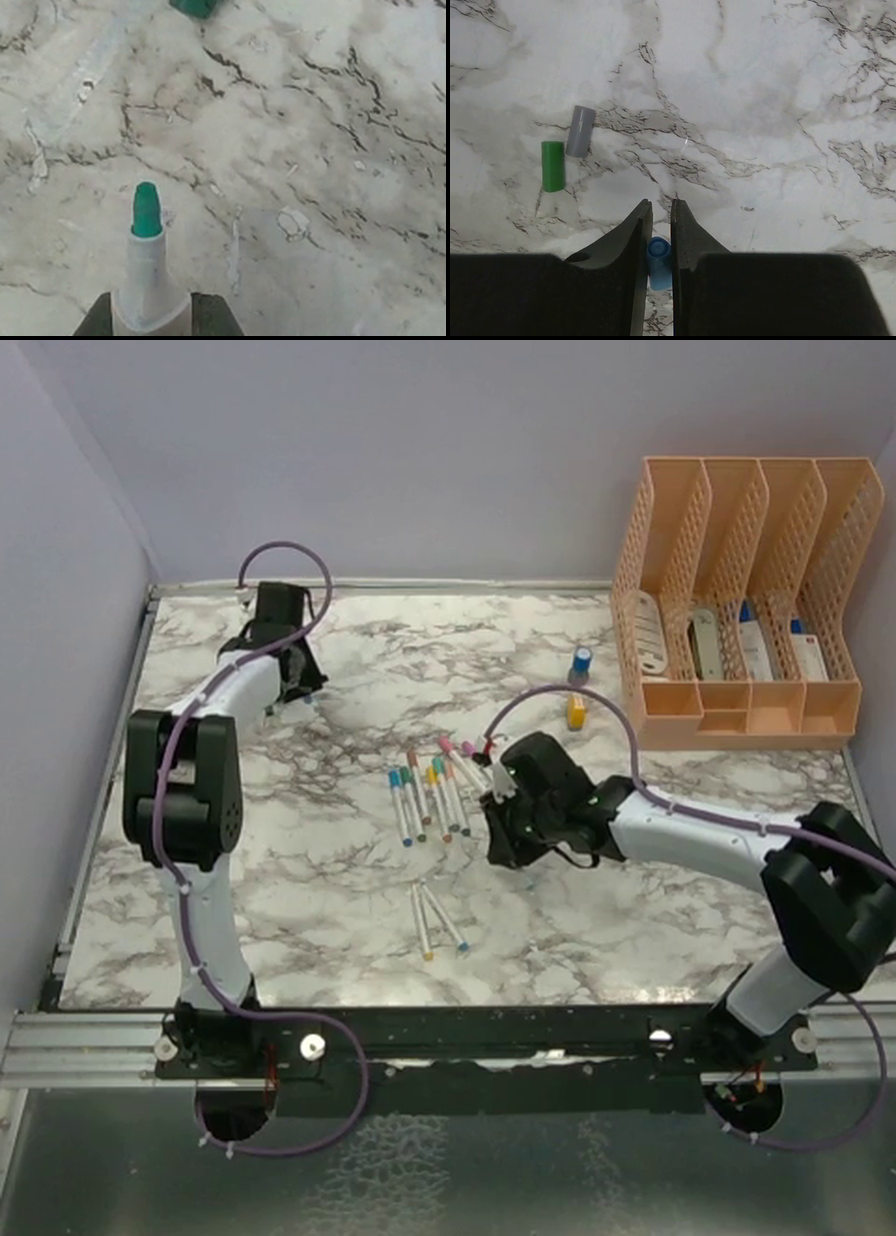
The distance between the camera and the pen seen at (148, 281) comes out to 106 mm.
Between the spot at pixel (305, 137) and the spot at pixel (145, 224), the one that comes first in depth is the spot at pixel (145, 224).
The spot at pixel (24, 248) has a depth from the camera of 183 mm.
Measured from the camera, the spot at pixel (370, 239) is 166 mm away.
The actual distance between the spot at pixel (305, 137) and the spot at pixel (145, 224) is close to 67 mm.
